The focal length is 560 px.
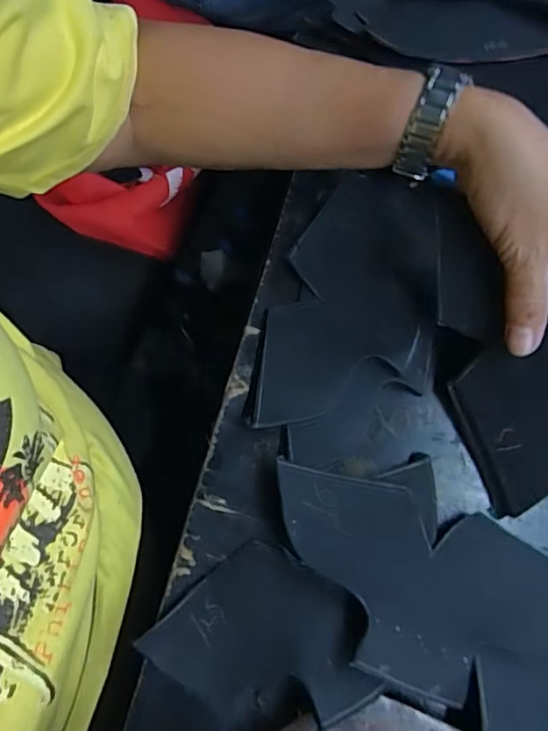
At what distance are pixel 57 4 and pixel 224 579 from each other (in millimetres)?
296

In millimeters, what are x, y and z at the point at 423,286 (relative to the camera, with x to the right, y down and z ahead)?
(94, -53, 355)

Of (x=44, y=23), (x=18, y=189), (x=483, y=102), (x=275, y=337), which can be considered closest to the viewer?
(x=44, y=23)

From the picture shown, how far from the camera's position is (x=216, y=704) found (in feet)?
0.964

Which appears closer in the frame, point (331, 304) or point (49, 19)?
point (49, 19)

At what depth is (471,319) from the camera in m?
0.334

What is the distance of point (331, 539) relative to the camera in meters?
0.305

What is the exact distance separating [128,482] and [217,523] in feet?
0.262

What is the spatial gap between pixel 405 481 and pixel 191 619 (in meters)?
0.135

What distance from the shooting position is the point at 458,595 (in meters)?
0.304

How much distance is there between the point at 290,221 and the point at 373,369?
0.375ft

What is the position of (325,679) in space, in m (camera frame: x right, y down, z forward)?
(0.023, 0.147, 0.292)

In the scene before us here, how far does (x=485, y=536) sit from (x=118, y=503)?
0.211 meters

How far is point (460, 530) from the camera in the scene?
0.321 meters

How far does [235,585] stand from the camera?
312mm

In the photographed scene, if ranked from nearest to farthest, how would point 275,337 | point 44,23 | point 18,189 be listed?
point 44,23 < point 18,189 < point 275,337

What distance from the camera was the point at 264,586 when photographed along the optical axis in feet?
1.022

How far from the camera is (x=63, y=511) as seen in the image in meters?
0.271

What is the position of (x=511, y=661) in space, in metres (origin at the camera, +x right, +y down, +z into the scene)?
(0.113, 0.138, 0.297)

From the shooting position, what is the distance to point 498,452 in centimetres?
32.9

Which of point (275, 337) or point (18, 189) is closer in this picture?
point (18, 189)

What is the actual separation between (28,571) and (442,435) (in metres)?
0.233

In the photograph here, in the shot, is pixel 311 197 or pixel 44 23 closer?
pixel 44 23
